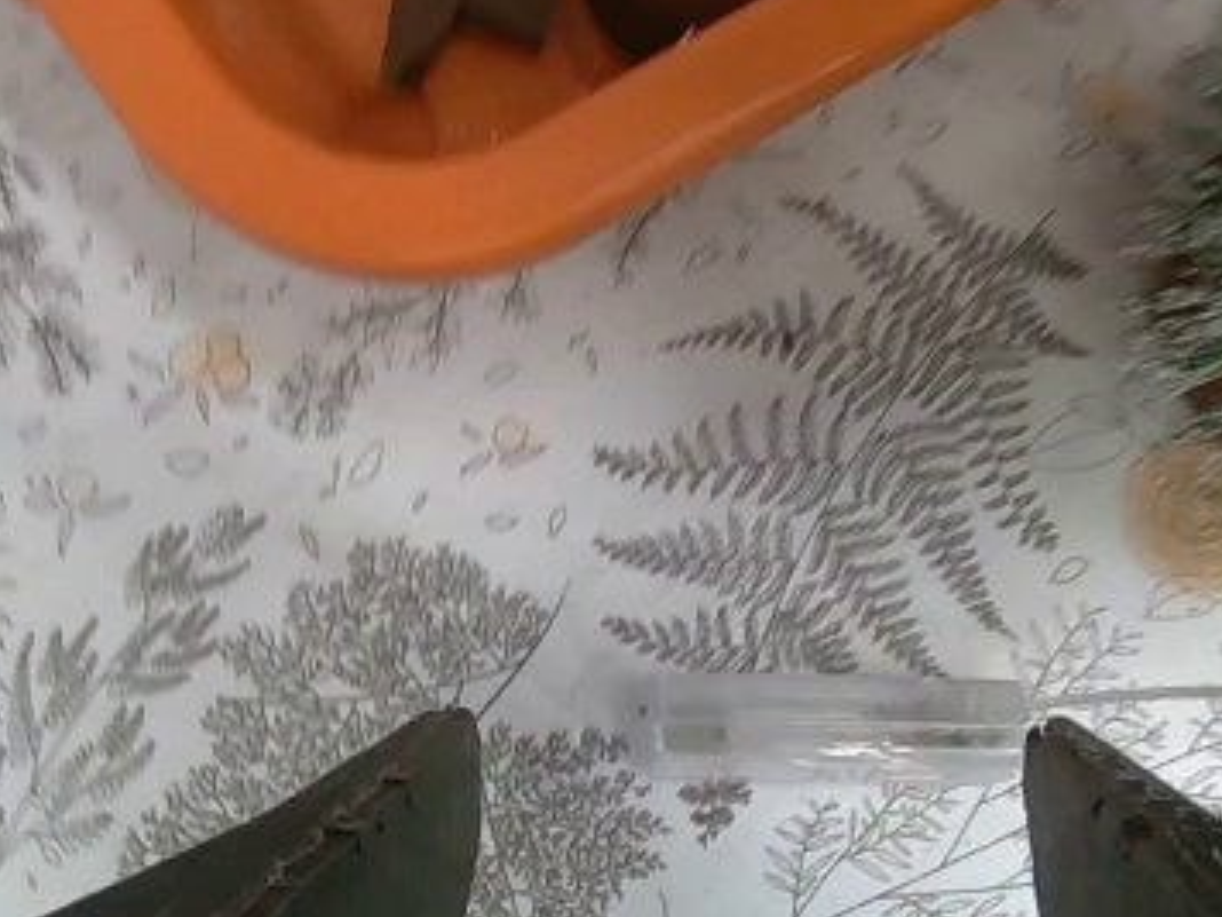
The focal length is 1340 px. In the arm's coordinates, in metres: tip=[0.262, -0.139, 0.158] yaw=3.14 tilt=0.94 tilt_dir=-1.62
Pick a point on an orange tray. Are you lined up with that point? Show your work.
Orange tray: pixel (496, 170)
Where the gripper would land if lowered straight down: (707, 711)
Error right in the picture: about -0.034 m
Error up in the picture: about 0.080 m
Picture right, in the arm's axes = (cos(yaw), sin(yaw)) = (cos(3.14), sin(3.14)) = (-1.000, 0.002)
Picture up, in the arm's axes = (-sin(yaw), cos(yaw)) = (-0.002, -1.000)
Move = error right * picture right + error up * picture up = -0.034 * (-1.000, 0.002) + 0.080 * (-0.002, -1.000) = (0.034, -0.080) m
Goal = tip + move = (0.262, -0.139) + (0.034, -0.080) = (0.296, -0.219) m
Length of the move = sqrt(0.034^2 + (-0.080)^2) = 0.087 m
Lined up (within 0.02 m)? 0.087 >= 0.02, so no
